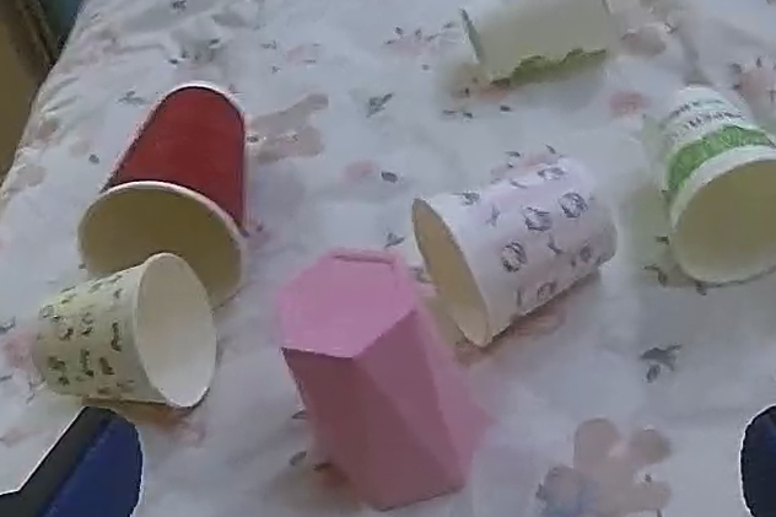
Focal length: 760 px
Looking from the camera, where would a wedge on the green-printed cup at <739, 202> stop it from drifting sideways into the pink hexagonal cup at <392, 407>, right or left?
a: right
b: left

b

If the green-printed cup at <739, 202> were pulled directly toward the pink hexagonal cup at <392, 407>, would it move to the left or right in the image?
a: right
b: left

b

